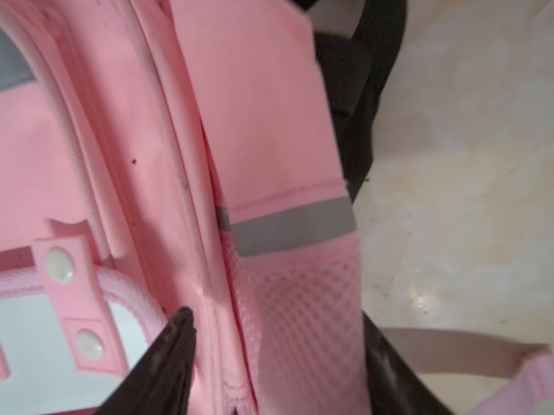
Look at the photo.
Question: If the robot shifts sideways to the camera's left, does it go away from or toward the backpack located at (117,166)?
Answer: toward

Question: If the camera swivels sideways, in which direction, left or right, is the backpack located at (117,166) lost before it is ever centred?
Answer: right

